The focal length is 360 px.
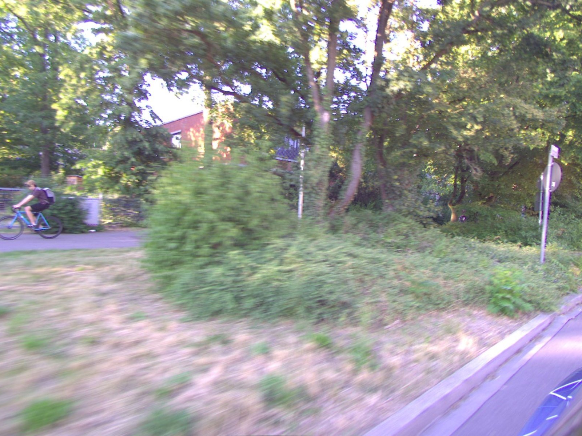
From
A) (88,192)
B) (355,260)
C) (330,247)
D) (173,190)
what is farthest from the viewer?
(88,192)

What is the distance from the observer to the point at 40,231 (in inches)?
417

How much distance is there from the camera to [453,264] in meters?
6.57

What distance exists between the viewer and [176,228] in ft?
17.0

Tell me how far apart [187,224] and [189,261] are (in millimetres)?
625

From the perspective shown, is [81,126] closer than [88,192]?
No

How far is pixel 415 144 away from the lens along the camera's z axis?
9413mm

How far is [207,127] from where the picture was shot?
556 centimetres

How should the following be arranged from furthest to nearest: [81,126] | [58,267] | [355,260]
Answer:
1. [81,126]
2. [58,267]
3. [355,260]

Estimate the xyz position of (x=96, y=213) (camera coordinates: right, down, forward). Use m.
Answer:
(-8.25, -0.17, 14.85)

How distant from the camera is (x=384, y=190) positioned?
10.7 m

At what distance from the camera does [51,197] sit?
34.5 ft

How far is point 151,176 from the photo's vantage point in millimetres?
5563

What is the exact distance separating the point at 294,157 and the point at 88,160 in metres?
12.6

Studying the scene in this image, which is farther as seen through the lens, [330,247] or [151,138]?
[151,138]

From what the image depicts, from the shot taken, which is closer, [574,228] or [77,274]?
[77,274]

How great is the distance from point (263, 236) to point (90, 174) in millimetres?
14424

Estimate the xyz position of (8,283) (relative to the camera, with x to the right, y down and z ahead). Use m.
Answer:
(-4.12, 0.93, 5.06)

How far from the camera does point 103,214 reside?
15535mm

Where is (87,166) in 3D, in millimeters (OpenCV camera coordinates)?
(-9880, -2375, 16962)

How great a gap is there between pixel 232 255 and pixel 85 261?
146 inches

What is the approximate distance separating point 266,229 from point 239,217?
50 centimetres

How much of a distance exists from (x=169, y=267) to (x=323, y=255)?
224 cm
